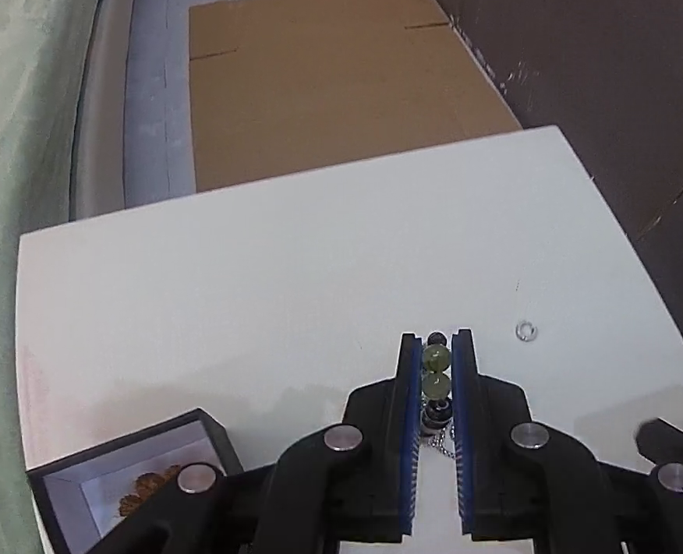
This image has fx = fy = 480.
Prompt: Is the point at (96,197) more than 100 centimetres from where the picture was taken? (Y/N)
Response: N

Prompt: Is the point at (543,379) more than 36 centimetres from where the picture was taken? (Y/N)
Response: N

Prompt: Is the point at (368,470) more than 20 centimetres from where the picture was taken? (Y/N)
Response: N

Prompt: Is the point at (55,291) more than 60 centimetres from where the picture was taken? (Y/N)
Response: N

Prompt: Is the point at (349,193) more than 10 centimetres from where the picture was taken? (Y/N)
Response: Y

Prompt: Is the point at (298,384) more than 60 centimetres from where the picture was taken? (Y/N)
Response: N

